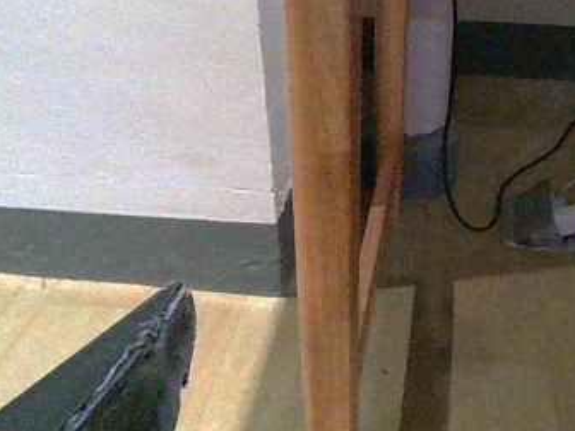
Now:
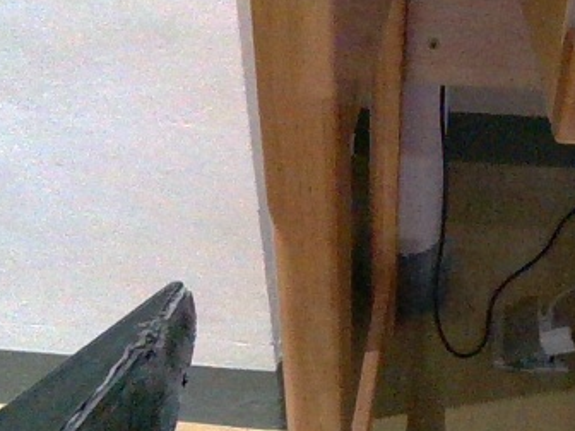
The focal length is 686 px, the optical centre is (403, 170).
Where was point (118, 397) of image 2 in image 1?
on the gripper
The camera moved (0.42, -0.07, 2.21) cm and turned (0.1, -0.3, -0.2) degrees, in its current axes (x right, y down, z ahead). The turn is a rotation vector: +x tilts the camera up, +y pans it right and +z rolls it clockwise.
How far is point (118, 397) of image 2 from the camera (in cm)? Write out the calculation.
Same point in image 1: it moves with the camera, so can't triangulate
Estimated depth ~ 7.8 cm
